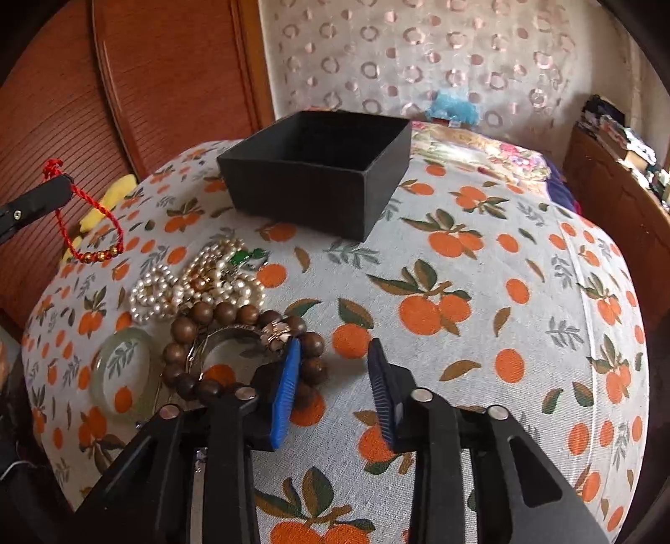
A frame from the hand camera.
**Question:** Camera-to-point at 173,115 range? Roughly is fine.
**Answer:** approximately 70 cm

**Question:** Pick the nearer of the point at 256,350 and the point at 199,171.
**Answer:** the point at 256,350

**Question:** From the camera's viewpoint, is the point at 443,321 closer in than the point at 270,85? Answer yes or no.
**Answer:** yes

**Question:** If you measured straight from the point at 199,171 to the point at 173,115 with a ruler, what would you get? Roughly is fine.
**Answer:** approximately 77 cm

